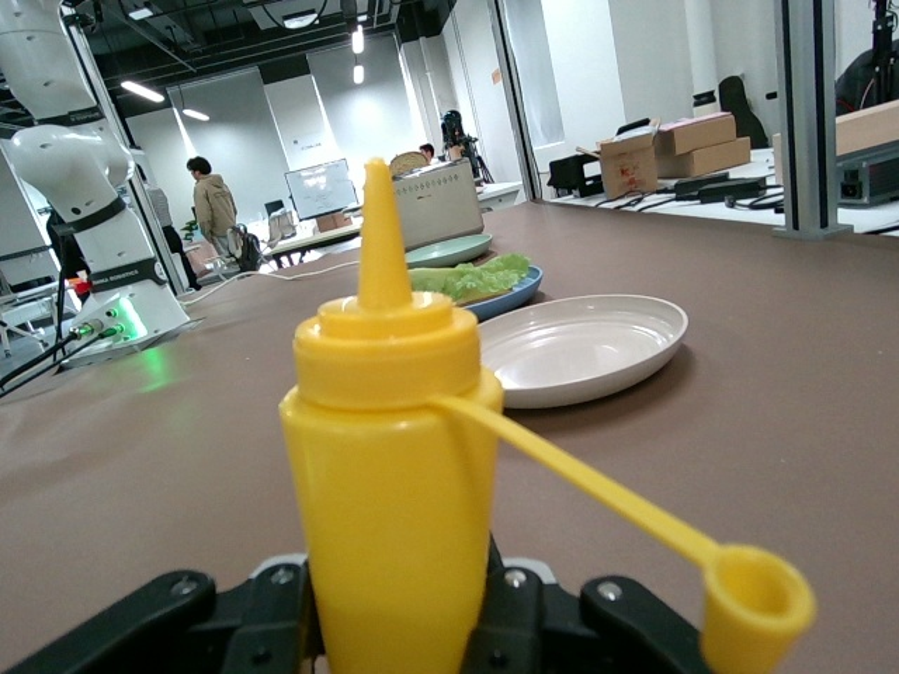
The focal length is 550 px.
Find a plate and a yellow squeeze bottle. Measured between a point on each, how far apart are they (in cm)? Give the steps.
Plate: at (563, 351), depth ≈ 46.1 cm
Yellow squeeze bottle: at (391, 471), depth ≈ 8.8 cm
Gap across the image ≈ 10.4 cm
Depth gap = 46.1 − 8.8 = 37.3 cm
Straight-line distance = √(gap across the image² + depth gap²) = √(10.4² + 37.3²) = 38.7 cm
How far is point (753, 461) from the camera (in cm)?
27.4
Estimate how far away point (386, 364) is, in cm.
8.7
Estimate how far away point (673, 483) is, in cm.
27.2
